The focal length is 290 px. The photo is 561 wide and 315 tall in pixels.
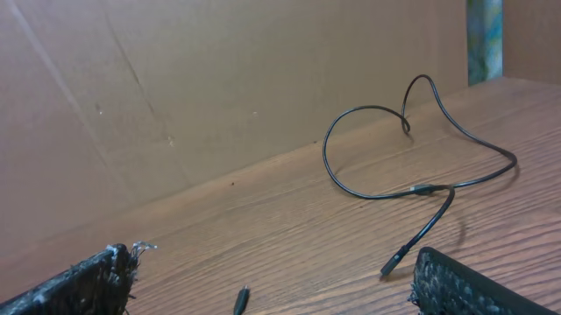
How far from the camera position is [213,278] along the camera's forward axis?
0.365 m

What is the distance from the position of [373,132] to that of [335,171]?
5.83 inches

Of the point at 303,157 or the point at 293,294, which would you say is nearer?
the point at 293,294

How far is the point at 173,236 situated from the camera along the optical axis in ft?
1.599

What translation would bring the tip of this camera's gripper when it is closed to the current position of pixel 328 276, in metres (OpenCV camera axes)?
(0.055, 0.098, 0.216)

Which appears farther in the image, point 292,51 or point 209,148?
point 209,148

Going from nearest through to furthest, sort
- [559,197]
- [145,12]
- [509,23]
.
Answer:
[559,197] → [145,12] → [509,23]

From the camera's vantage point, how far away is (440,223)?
0.325 meters

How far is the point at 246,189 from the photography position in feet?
1.806

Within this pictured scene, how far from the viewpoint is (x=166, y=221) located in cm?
54.3

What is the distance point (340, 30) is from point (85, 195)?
65.5 cm

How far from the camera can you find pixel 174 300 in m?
0.354

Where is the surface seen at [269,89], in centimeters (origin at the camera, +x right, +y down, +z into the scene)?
(-1.8, -13.8, 59.0)

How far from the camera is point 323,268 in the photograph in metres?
0.323

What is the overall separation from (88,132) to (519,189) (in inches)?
28.59

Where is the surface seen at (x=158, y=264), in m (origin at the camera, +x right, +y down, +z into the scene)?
(-0.182, 0.166, 0.431)

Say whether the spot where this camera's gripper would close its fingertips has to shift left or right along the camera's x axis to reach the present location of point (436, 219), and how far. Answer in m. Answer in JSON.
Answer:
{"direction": "right", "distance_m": 0.158}

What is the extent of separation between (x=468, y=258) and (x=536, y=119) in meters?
0.315

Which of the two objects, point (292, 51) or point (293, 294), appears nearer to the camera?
point (293, 294)

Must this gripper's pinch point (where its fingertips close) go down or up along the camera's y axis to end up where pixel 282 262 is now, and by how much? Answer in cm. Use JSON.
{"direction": "down", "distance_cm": 9.7}

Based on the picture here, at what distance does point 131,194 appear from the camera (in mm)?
642

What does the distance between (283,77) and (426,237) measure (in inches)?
15.76

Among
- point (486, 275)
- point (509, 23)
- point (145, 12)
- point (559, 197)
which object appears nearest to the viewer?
point (486, 275)

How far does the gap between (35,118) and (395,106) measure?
75.1cm

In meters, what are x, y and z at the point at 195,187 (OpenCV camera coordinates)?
(-0.186, 0.071, 0.639)

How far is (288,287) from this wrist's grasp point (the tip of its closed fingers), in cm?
24.8

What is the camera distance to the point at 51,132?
0.576 metres
